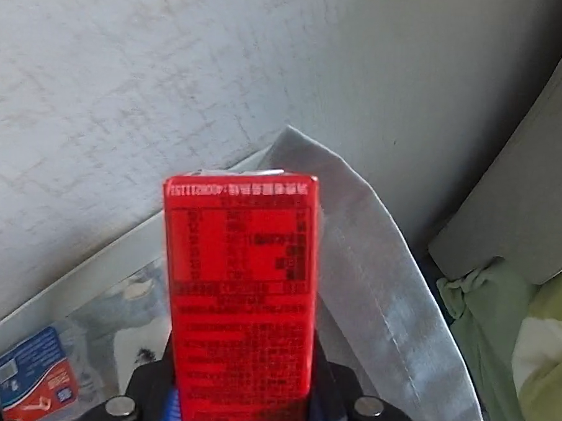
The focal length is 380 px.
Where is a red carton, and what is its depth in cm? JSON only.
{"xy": [243, 328], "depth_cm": 7.9}
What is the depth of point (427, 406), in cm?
11.2
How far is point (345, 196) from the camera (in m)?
0.123
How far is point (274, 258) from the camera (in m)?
0.076
